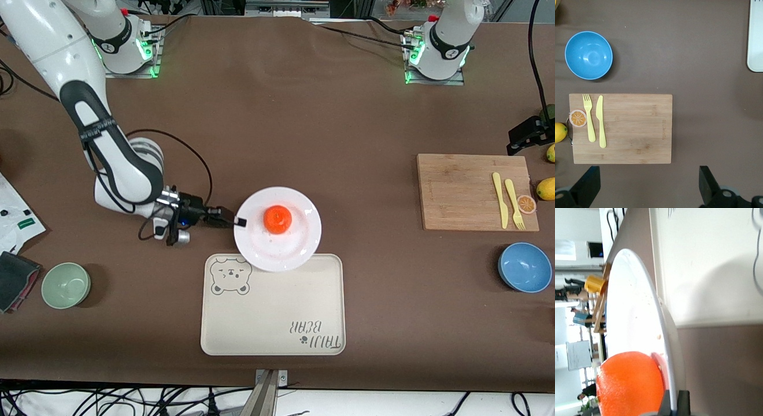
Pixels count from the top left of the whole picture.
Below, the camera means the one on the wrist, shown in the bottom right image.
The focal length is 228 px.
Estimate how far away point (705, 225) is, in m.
0.270
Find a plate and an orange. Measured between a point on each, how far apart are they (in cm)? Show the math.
Plate: at (636, 345), depth ≈ 28.9 cm
Orange: at (630, 386), depth ≈ 19.7 cm
Gap in the image plane ≈ 3.2 cm
Depth gap = 28.9 − 19.7 = 9.2 cm
Distance = √(gap in the image plane² + depth gap²) = √(3.2² + 9.2²) = 9.7 cm
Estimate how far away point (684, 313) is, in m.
0.345
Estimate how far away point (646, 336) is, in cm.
26.4
